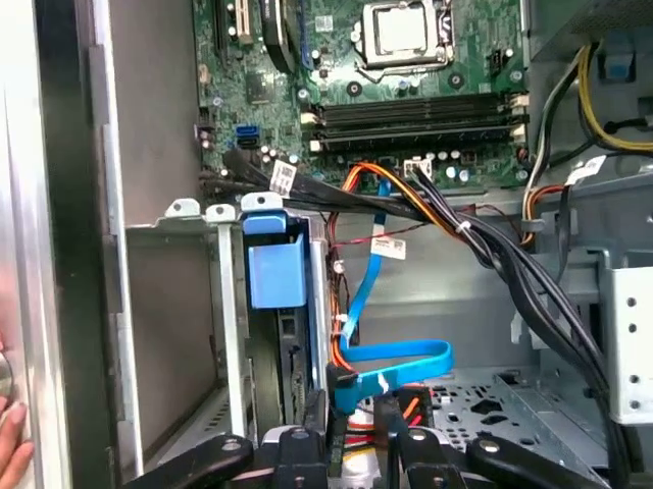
Question: Check which of pixel x=546, y=449 and pixel x=648, y=150 is farther from the camera.
Answer: pixel x=648, y=150

Question: I want to know how far pixel x=337, y=87 is from the camera. (Unit: mm)
Answer: 302

Question: Which one's further back, pixel x=96, y=331 or pixel x=28, y=422?
Answer: pixel x=28, y=422

